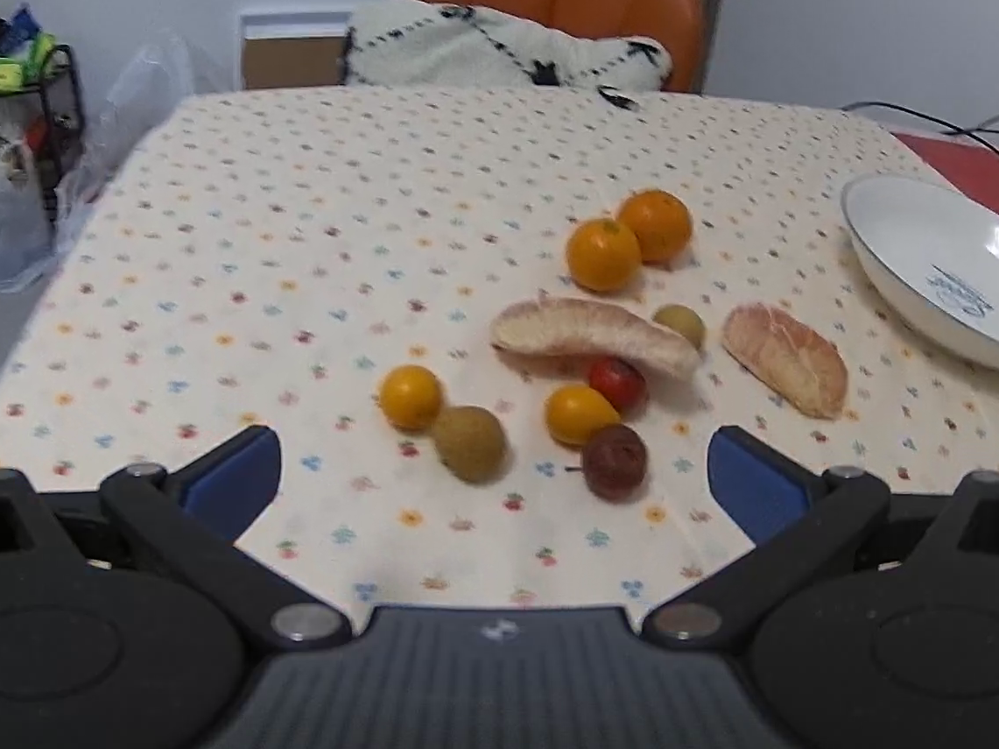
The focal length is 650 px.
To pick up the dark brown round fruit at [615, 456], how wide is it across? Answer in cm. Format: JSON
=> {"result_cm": 2.7}
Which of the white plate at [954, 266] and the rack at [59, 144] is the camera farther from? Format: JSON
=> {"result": "rack"}
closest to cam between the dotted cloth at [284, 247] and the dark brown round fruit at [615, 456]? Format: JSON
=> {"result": "dark brown round fruit"}
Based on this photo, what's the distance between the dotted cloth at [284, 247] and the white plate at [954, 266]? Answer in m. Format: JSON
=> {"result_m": 0.454}
